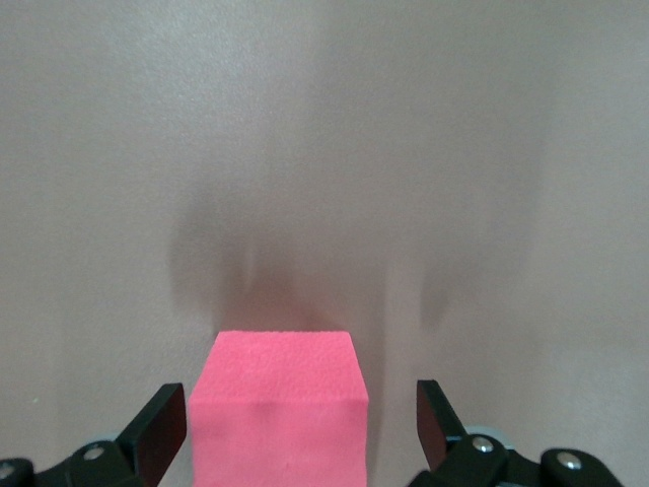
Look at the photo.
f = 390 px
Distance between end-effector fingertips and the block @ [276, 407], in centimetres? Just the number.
4.4

